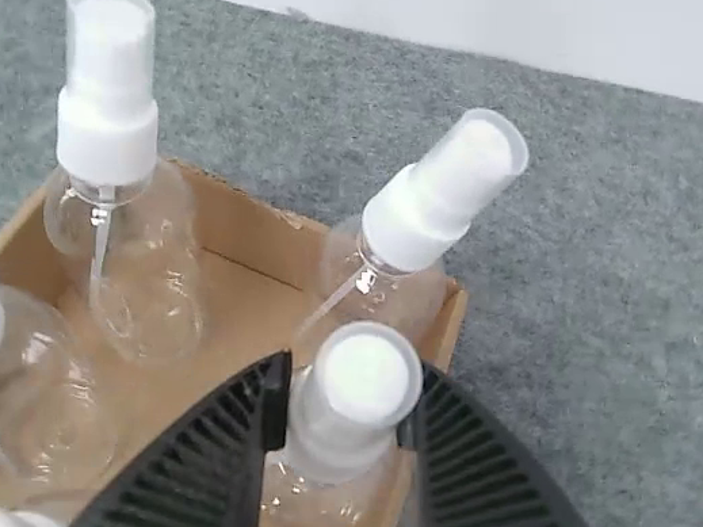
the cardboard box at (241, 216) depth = 25.2 cm.
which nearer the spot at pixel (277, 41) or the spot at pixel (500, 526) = The spot at pixel (500, 526).
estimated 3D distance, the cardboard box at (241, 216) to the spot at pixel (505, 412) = 14.2 cm.
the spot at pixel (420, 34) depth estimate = 37.5 cm.
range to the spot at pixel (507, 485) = 9.1 cm.
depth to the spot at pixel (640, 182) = 34.7 cm.
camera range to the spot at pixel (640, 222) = 33.3 cm.
